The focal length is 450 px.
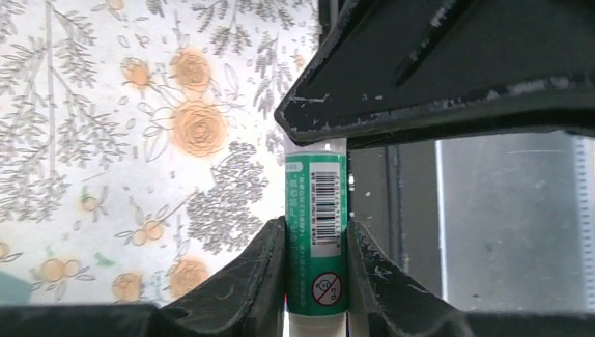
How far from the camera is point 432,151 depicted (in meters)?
0.46

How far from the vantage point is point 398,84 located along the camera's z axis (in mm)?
117

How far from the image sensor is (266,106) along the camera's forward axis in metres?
0.36

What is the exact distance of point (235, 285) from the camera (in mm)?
89

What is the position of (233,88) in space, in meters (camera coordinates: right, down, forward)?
(-0.048, -0.060, 0.343)

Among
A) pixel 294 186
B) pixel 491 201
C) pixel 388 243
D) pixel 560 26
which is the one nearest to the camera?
pixel 560 26

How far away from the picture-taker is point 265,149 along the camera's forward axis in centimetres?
35.4

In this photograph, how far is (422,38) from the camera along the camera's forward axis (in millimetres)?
112

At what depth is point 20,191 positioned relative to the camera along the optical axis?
260 mm

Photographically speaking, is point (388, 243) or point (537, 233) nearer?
point (388, 243)

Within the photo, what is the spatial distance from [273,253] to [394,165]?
33.7cm

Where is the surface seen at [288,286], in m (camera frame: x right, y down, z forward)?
(-0.002, 0.035, 0.133)

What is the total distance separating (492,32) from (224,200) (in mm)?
251

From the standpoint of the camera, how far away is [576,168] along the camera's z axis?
66.2 centimetres

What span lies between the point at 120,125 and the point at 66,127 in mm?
31

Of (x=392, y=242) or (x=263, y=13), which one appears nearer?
(x=263, y=13)

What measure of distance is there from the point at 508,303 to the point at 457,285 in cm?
10.6

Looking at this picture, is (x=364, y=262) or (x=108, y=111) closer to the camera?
(x=364, y=262)

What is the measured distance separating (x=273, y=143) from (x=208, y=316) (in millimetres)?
290

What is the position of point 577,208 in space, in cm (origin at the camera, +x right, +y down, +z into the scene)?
(43.0, 6.2, 65.3)

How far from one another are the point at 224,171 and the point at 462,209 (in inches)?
11.21

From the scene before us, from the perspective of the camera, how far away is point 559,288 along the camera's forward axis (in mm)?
595

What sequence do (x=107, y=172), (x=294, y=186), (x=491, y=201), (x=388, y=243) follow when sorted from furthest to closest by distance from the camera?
(x=491, y=201) → (x=388, y=243) → (x=107, y=172) → (x=294, y=186)
